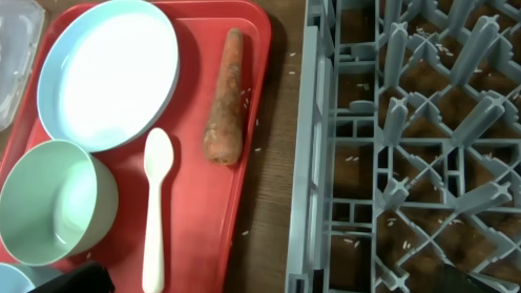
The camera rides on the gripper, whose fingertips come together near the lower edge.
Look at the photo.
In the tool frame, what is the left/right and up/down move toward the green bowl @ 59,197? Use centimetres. You'd move 22.9 cm to the left and 12.6 cm down.
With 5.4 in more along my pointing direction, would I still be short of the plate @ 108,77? Yes
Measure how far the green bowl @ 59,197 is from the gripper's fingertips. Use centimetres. It measures 35.7 cm.
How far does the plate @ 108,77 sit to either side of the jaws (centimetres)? Looks like 18.6 cm to the left.
